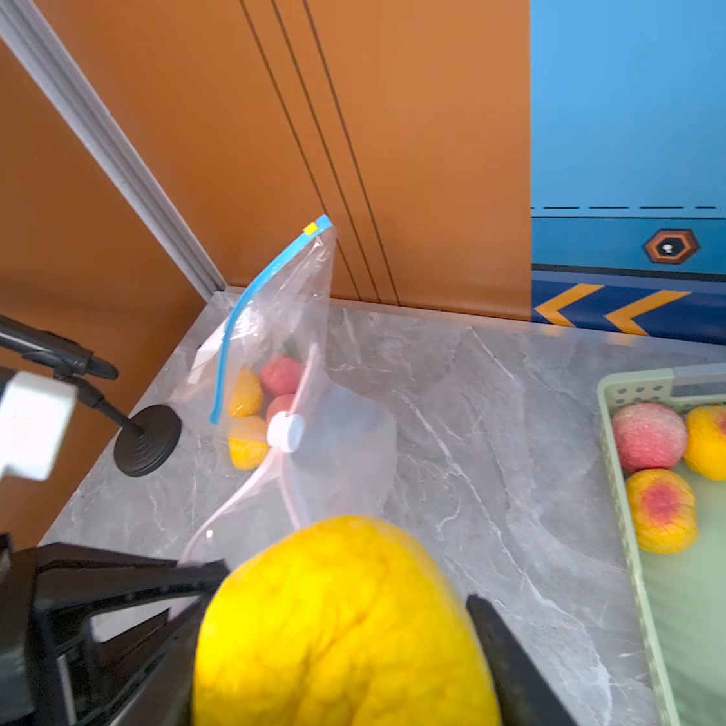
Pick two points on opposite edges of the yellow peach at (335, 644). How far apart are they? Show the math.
Physical size ≈ 4.8 cm
Edges: (197, 644), (479, 644)
Size in the image = 479 − 197 = 282 px
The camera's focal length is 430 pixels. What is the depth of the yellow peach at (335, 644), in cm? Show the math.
Depth = focal length × physical size ÷ size in the image = 430 × 4.8 ÷ 282 = 7.3 cm
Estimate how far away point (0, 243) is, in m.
0.590
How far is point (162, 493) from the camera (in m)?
0.628
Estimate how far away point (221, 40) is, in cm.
48.0
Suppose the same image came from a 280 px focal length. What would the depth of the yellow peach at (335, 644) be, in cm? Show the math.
Depth = focal length × physical size ÷ size in the image = 280 × 4.8 ÷ 282 = 4.8 cm
